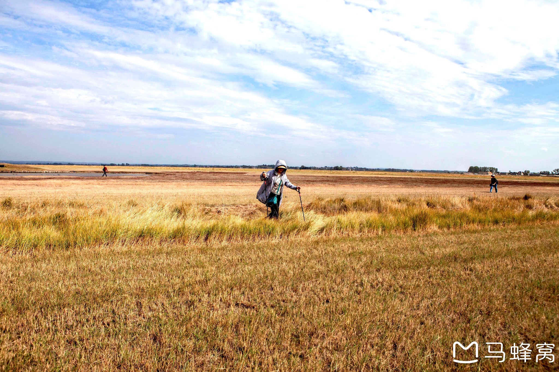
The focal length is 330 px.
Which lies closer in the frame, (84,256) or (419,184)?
(84,256)

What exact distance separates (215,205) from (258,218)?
18.5ft

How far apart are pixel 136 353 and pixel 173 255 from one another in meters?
3.79

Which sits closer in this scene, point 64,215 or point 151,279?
point 151,279

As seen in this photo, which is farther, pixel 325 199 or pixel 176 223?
pixel 325 199

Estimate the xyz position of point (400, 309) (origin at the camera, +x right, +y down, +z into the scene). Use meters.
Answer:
(1.68, 1.72, 4.53)

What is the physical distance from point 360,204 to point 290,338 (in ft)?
46.2

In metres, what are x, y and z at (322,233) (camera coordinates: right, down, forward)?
(1.32, 1.49, 10.06)

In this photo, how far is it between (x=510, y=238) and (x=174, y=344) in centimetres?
1005

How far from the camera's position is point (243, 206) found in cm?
1588

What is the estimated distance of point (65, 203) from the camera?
12758 millimetres

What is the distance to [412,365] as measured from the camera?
11.1 feet

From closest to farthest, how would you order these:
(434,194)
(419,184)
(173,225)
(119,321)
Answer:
(119,321) < (173,225) < (434,194) < (419,184)

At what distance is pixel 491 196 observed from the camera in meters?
23.9

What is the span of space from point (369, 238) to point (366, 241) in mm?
621

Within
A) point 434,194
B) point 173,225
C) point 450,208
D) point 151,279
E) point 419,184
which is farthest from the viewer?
point 419,184

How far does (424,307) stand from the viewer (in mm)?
4672

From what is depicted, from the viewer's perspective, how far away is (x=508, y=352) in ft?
12.2

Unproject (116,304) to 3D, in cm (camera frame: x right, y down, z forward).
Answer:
(-226, 165, 454)

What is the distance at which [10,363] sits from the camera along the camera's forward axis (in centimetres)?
323

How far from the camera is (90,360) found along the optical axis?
3320 mm

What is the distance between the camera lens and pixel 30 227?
832 cm

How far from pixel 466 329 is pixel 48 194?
25.9m
